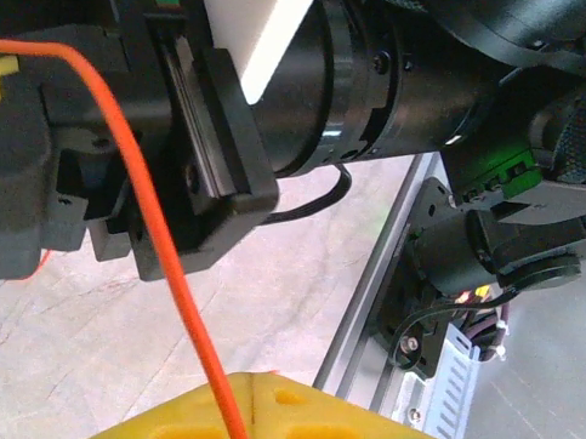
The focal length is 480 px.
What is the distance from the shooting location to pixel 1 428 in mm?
208

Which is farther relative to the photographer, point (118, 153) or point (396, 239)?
point (396, 239)

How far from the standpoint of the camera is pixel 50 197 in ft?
0.28

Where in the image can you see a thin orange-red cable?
(192, 326)

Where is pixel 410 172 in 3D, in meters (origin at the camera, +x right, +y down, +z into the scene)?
(0.117, -0.047, 0.489)

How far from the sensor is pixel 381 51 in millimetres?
132

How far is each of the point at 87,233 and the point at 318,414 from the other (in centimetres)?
22.9

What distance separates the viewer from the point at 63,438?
8.73 inches

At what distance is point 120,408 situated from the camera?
0.24 meters

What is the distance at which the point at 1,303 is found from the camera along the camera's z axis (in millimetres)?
227

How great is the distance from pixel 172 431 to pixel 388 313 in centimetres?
32.6

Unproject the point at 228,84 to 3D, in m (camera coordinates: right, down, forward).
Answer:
(-0.012, -0.025, 0.089)

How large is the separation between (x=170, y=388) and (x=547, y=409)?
0.38 meters

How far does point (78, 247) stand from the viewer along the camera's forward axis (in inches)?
4.54

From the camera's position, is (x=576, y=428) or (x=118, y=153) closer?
(x=118, y=153)

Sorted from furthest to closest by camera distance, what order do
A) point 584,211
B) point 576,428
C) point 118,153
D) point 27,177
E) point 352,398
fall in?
point 576,428
point 352,398
point 584,211
point 118,153
point 27,177

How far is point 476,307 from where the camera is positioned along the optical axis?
40.2 centimetres

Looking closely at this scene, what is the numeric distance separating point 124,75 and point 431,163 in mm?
475
